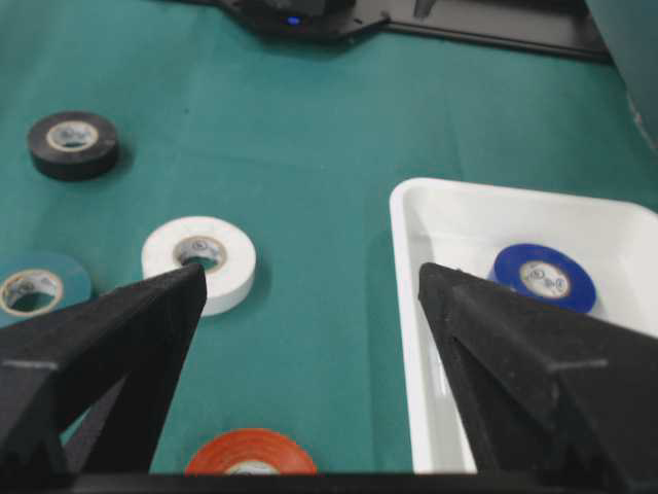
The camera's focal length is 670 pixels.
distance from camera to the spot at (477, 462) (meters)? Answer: About 0.123 meters
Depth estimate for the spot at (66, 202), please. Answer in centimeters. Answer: About 48.3 centimeters
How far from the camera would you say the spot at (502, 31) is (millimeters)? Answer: About 757 millimeters
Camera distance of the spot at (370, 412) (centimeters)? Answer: About 40.3 centimeters
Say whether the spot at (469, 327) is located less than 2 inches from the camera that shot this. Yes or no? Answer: No
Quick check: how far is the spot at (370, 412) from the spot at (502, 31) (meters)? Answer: About 0.526 meters
